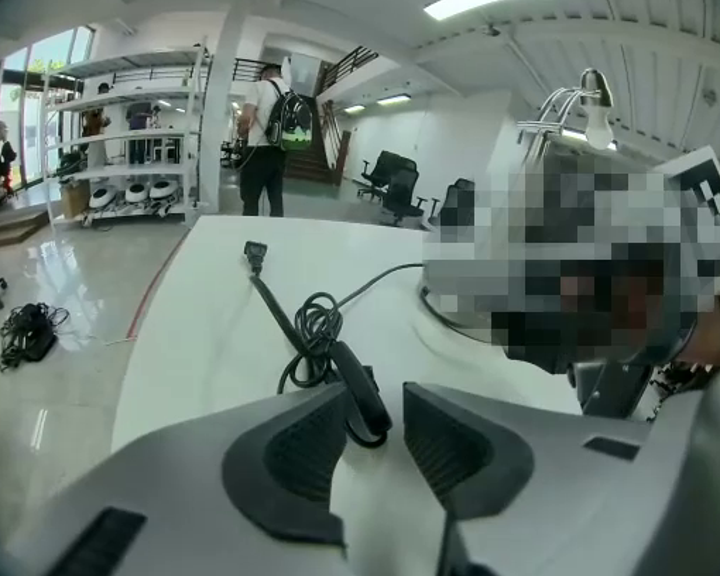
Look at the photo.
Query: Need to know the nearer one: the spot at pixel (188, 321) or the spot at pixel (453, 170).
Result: The spot at pixel (188, 321) is closer to the camera.
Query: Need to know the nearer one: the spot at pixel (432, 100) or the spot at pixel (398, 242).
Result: The spot at pixel (398, 242) is closer to the camera.
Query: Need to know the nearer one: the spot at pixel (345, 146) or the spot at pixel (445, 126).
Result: The spot at pixel (445, 126) is closer to the camera.
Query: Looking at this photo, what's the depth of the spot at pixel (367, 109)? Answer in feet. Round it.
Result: It's 15 feet away.
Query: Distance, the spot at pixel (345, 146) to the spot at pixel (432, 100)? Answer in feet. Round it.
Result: About 7 feet apart.
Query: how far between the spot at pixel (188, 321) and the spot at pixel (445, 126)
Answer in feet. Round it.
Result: 14 feet or so.
